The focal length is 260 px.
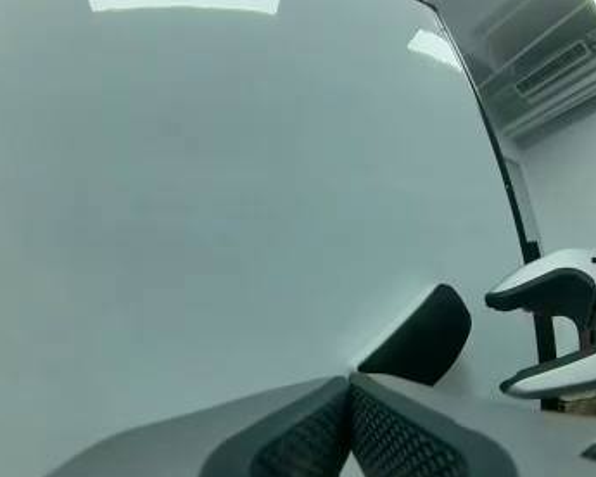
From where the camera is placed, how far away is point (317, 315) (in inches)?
7.57

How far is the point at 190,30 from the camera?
23.2 cm

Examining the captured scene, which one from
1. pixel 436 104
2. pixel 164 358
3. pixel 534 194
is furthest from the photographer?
pixel 534 194

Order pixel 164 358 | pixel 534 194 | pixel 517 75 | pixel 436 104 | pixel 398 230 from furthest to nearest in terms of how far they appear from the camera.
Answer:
pixel 534 194 > pixel 517 75 > pixel 436 104 > pixel 398 230 > pixel 164 358

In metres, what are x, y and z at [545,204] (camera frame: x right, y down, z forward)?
(3.001, -0.454, 2.318)

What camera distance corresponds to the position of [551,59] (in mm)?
1628

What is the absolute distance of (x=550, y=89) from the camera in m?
1.846

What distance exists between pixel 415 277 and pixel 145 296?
0.717 ft

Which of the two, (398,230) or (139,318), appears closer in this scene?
(139,318)

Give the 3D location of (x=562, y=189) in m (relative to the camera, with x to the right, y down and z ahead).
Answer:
(3.111, -0.639, 2.119)

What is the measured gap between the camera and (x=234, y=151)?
0.210m

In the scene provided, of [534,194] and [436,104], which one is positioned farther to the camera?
[534,194]

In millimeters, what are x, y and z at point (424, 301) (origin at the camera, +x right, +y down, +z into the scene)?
(107, 55, 201)

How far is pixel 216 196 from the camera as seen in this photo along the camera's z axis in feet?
0.646

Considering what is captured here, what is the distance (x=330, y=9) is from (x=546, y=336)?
22.28 inches

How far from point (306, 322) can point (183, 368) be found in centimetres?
9.1

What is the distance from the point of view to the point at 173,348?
0.534 ft

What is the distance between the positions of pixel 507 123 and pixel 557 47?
1.170 meters

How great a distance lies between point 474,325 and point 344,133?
9.62 inches

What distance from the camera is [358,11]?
0.322m

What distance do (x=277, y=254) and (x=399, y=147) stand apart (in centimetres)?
18.0

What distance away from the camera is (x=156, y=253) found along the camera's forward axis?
6.93 inches

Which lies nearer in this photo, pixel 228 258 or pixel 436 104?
pixel 228 258
